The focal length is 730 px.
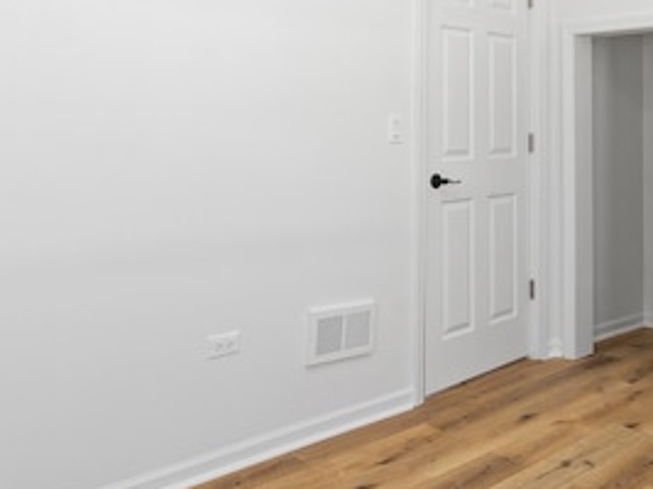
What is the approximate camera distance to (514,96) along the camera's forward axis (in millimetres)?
3850

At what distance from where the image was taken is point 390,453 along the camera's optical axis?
310cm

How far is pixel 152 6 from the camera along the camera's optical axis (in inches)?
110

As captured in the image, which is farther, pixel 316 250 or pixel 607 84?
pixel 607 84

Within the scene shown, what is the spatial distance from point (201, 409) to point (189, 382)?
120 mm

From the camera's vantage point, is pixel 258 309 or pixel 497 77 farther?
pixel 497 77

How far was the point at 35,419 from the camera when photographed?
2.72 meters

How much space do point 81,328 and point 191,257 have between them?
1.40 feet

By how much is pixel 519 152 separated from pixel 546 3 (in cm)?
87

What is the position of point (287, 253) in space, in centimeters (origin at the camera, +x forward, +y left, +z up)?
(316, 14, -3)

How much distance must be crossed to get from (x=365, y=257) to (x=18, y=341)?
1362 millimetres

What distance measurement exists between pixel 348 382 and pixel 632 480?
1308 millimetres

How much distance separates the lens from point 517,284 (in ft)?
13.1

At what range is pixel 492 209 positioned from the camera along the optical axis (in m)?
3.84

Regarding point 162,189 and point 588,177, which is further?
point 588,177

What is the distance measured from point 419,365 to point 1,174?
6.34 ft

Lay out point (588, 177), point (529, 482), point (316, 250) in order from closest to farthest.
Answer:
point (529, 482)
point (316, 250)
point (588, 177)

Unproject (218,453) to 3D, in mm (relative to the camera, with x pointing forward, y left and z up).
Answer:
(3078, 377, -796)

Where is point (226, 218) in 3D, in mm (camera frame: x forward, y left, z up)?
(3003, 361, 109)

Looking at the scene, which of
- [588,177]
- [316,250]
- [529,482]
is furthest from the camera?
[588,177]

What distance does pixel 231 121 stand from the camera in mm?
2979

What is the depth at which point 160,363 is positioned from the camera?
293 cm

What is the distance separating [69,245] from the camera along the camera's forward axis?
2.73m
